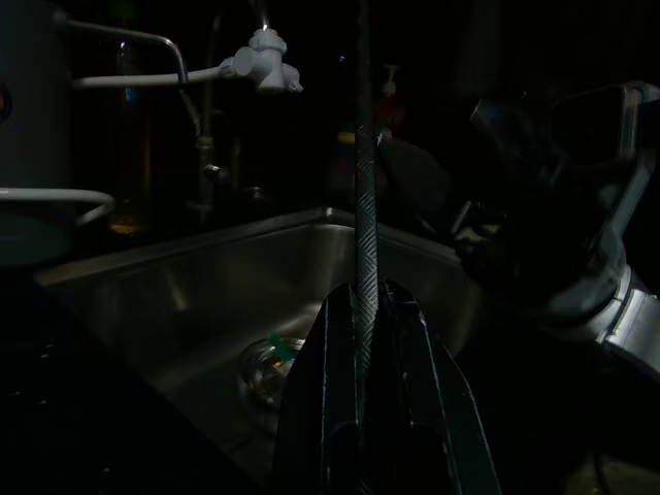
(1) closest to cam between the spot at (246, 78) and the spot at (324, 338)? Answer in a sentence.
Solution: The spot at (324, 338) is in front.
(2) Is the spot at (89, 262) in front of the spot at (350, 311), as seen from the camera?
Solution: nope
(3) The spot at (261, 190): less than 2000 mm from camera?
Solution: yep
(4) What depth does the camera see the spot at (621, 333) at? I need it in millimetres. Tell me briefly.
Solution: About 239 mm from the camera.
